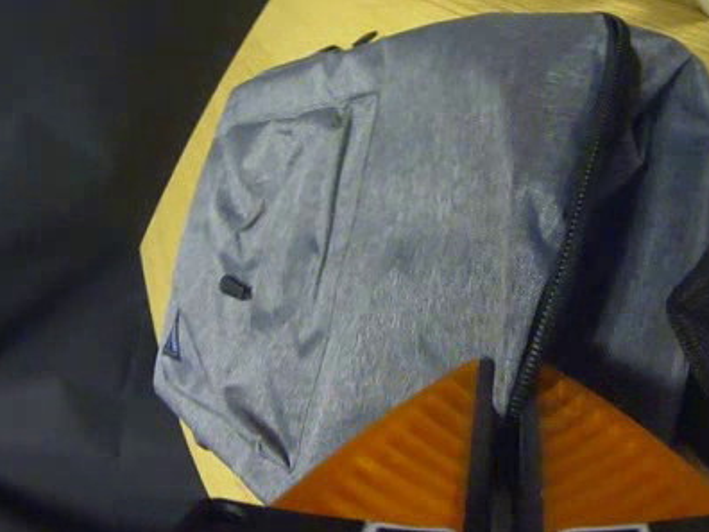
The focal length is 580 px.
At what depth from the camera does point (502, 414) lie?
4.80 inches

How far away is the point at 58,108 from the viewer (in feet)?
1.771

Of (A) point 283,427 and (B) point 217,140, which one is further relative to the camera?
(B) point 217,140

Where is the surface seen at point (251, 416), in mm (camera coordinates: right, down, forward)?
(-63, 101, 326)

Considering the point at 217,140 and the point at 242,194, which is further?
the point at 217,140

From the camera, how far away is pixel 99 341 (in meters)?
0.760

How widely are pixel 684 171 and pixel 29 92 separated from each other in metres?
0.595

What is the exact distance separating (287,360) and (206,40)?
44.4 cm

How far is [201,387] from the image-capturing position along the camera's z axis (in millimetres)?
370

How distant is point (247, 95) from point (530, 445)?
379 millimetres

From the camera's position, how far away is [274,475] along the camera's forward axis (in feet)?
0.983

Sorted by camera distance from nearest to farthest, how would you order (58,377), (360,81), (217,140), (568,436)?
(568,436), (360,81), (217,140), (58,377)

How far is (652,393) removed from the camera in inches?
5.92

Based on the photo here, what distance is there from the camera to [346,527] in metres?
0.079

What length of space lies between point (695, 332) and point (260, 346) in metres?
0.248

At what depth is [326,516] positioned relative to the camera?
82 mm

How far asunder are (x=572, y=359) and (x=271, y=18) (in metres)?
0.529

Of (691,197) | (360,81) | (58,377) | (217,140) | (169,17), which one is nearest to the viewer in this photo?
(691,197)

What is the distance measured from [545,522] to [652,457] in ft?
0.093

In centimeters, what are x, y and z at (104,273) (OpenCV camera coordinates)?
(-33.8, 2.8, 72.6)

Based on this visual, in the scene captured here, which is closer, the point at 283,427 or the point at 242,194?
the point at 283,427

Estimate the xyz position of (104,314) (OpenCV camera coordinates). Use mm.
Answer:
(-350, 93, 750)

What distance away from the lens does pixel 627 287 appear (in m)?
0.161
